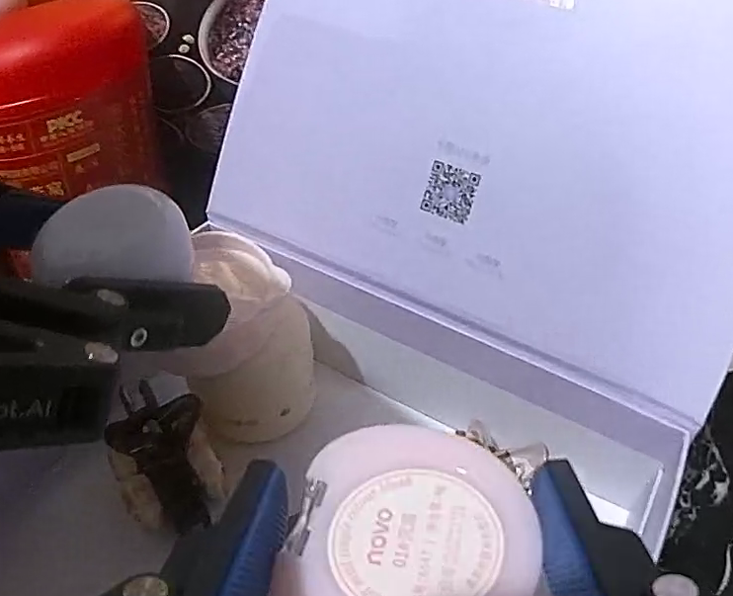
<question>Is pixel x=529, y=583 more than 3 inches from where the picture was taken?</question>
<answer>Yep</answer>
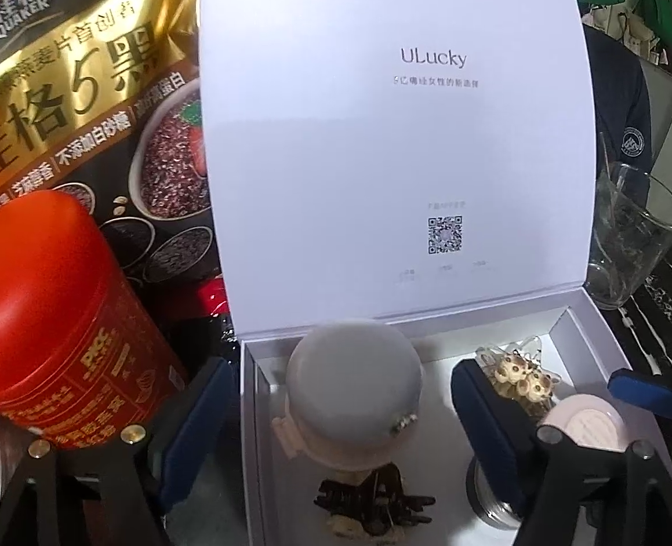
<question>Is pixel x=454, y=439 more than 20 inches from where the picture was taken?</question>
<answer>Nope</answer>
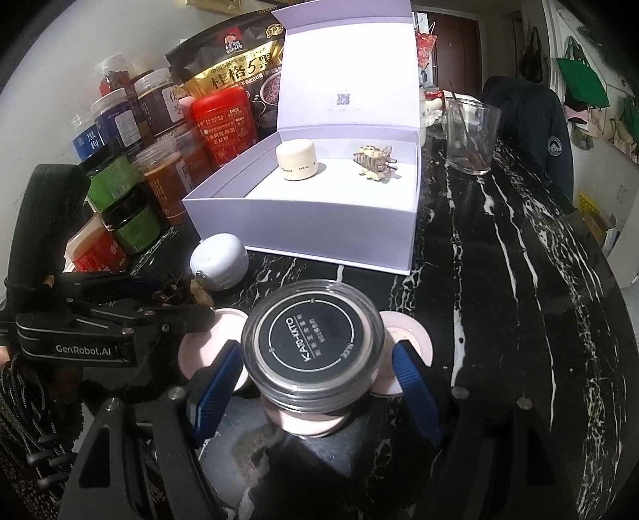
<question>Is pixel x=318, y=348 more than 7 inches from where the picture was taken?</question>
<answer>Nope</answer>
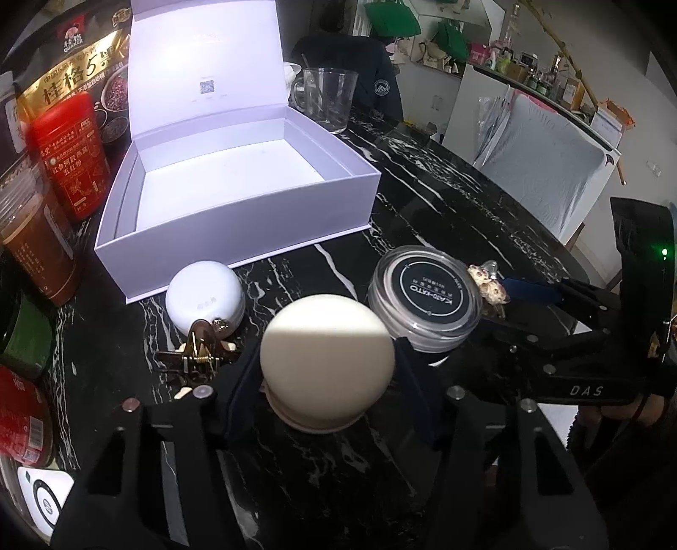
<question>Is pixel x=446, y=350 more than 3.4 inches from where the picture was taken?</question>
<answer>Yep</answer>
